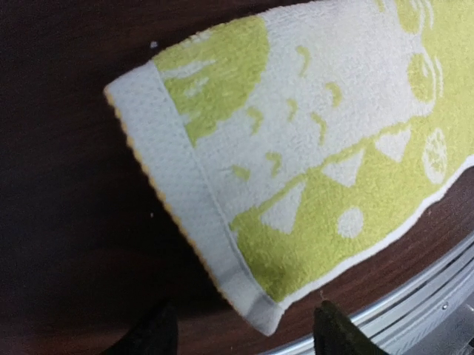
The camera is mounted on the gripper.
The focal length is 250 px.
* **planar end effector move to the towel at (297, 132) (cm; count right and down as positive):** (+1.8, -6.8)
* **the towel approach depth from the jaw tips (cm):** 2.5
